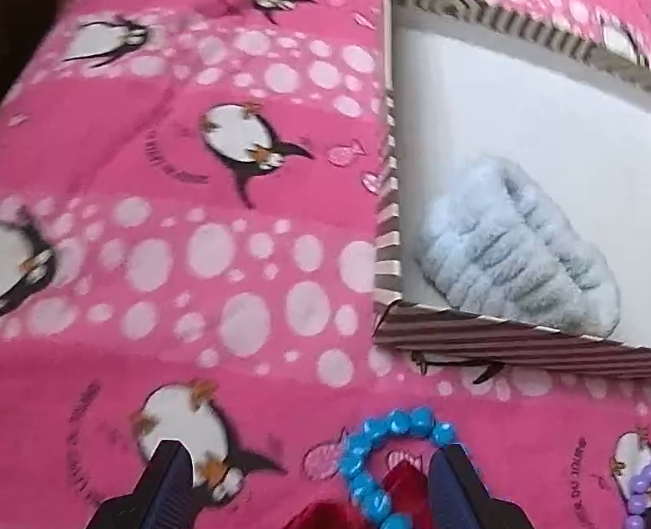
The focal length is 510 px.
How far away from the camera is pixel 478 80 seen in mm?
289

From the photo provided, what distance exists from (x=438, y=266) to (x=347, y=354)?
0.047 meters

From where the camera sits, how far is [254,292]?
0.194 meters

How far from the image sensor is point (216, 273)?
7.68 inches

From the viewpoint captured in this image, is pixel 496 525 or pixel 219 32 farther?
pixel 219 32

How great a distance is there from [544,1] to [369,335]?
337 millimetres

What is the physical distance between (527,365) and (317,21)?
23.1cm

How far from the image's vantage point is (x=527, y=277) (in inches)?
6.53

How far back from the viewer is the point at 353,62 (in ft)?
0.909

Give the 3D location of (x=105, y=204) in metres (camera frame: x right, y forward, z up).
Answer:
(-0.090, 0.198, 0.026)

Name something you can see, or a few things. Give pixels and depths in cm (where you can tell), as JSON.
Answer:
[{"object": "pink penguin blanket", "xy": [115, 255], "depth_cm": 18.9}, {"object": "blue bead bracelet", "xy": [381, 502]}]

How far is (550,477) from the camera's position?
0.176m

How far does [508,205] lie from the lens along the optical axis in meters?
0.176

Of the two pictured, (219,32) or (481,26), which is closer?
(219,32)

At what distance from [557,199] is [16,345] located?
25.8cm

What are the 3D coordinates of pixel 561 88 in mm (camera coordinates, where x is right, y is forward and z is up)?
(156, 306, 121)

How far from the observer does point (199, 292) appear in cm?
19.0

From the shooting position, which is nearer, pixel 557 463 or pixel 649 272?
pixel 557 463
